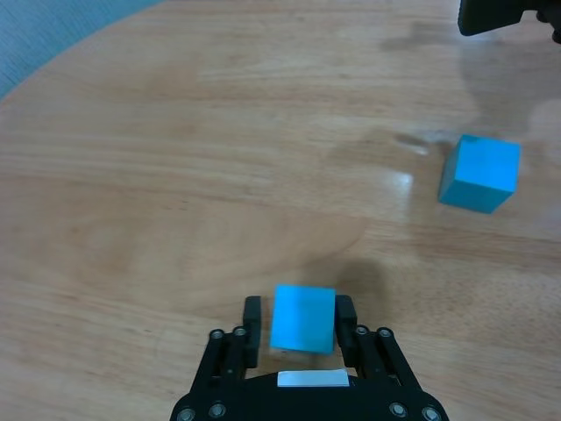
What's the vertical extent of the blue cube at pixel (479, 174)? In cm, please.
Its top is 3.1 cm up.
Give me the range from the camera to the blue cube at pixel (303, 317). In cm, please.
16.7 cm.
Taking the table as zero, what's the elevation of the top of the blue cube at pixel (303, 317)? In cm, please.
Its top is 3.1 cm up.
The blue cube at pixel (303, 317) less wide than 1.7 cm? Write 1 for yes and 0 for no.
0
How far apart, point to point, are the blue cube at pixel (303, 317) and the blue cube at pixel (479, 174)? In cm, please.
That's roughly 12.0 cm.
